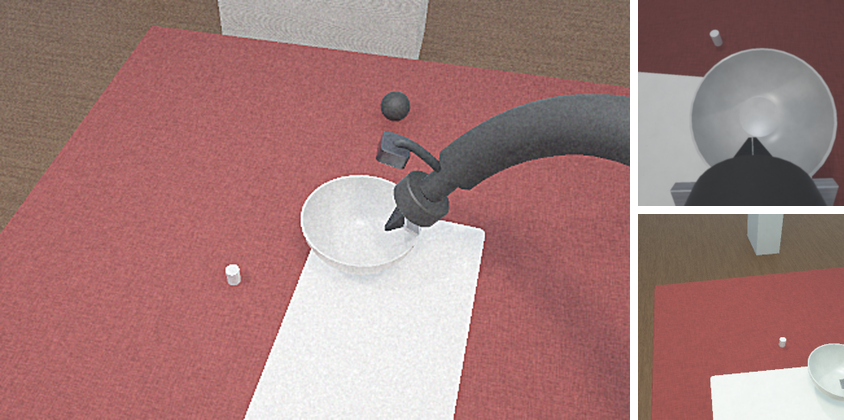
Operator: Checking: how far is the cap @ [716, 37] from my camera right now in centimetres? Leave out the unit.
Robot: 24.7
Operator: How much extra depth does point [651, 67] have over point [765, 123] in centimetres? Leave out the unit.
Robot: 8.7
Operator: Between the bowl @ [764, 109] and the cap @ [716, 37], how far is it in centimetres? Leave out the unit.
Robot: 19.3
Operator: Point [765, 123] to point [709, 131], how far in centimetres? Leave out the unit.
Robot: 9.7
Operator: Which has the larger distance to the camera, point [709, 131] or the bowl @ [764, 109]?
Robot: bowl @ [764, 109]
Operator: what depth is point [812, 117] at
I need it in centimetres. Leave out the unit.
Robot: 15.0
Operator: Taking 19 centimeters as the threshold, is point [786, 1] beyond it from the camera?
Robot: Yep.
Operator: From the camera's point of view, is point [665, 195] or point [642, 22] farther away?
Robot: point [642, 22]
